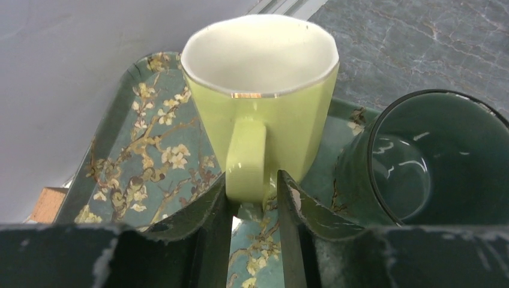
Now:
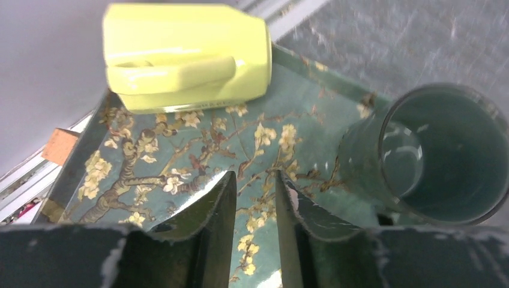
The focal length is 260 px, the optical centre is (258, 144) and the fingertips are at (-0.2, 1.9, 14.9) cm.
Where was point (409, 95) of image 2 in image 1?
[397, 102]
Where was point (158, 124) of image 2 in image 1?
[146, 170]
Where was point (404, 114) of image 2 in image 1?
[398, 125]
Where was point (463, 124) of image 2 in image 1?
[461, 128]
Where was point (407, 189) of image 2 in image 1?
[417, 207]
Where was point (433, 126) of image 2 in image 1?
[431, 135]
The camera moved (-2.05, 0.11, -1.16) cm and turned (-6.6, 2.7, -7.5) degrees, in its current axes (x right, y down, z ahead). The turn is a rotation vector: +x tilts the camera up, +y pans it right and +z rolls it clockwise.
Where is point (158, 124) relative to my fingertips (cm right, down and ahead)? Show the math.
In image 1: (146, 170)
Lens distortion: small
Corrected for the turn = (146, 170) rotated by (6.6, -2.7, 7.5) degrees = (131, 124)
Disparity in x = 131 - 158 = -27 px
Pixels from centre = 131 - 258 = -127 px
Depth = (focal length * move right - pixels from centre * move ahead) / disparity = (260 * (-2.05) - (-127) * (-1.16)) / (-27) = (-533 - 147.32) / (-27) = -680.32 / (-27) = 25.2 cm
Right of the camera = (x - centre x) * depth / focal length = (158 - 258) * 25.2 / 260 = -9.7 cm
Down from the camera = (y - centre y) * depth / focal length = (124 - 144) * 25.2 / 260 = -1.9 cm
From the fingertips = (right, down, depth) - fingertips = (-9.7, -1.9, 25.2) - (-0.2, 1.9, 14.9) = (-9.5, -3.8, 10.3) cm
Between the fingers? no
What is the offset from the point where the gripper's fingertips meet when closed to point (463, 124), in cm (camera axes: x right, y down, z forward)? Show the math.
In image 1: (461, 128)
Lens distortion: small
Corrected for the turn = (461, 128) rotated by (6.6, -2.7, 7.5) degrees = (446, 124)
Disparity in x = 446 - 463 = -17 px
Pixels from centre = 446 - 258 = 188 px
Depth = (focal length * move right - pixels from centre * move ahead) / disparity = (260 * (-2.05) - 188 * (-1.16)) / (-17) = (-533 - (-218.08)) / (-17) = -314.92 / (-17) = 18.5 cm
Right of the camera = (x - centre x) * depth / focal length = (463 - 258) * 18.5 / 260 = 14.6 cm
Down from the camera = (y - centre y) * depth / focal length = (124 - 144) * 18.5 / 260 = -1.4 cm
From the fingertips = (right, down, depth) - fingertips = (14.6, -1.4, 18.5) - (-0.2, 1.9, 14.9) = (14.8, -3.3, 3.6) cm
Between the fingers? no
